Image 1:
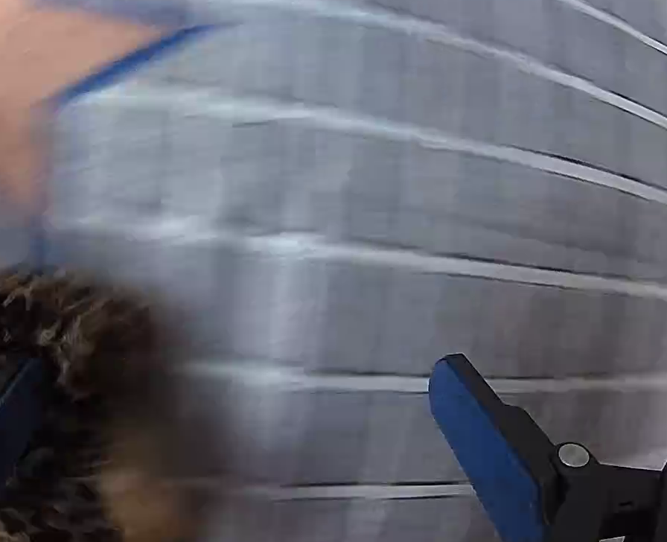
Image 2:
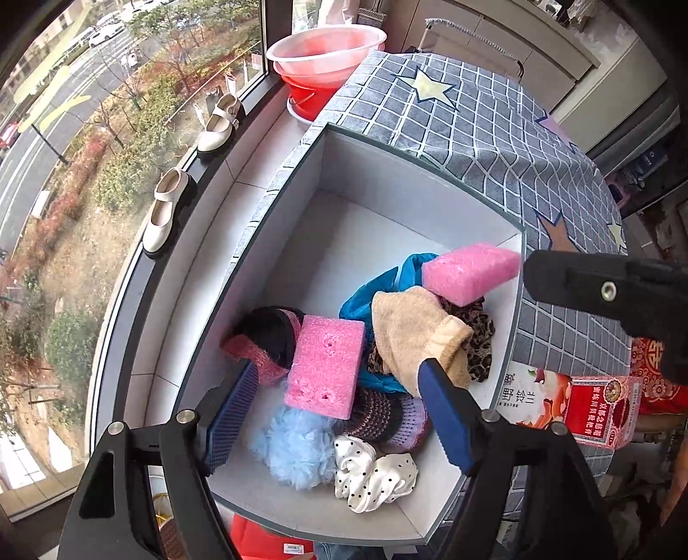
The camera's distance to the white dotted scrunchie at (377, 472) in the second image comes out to 16.2cm.
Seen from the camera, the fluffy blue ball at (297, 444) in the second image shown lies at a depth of 17.8cm.
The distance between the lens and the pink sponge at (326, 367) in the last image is 17.4cm.
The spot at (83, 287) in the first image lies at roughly 12.0cm from the camera.
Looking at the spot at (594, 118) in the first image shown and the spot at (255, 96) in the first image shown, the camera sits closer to the spot at (255, 96) in the first image shown.
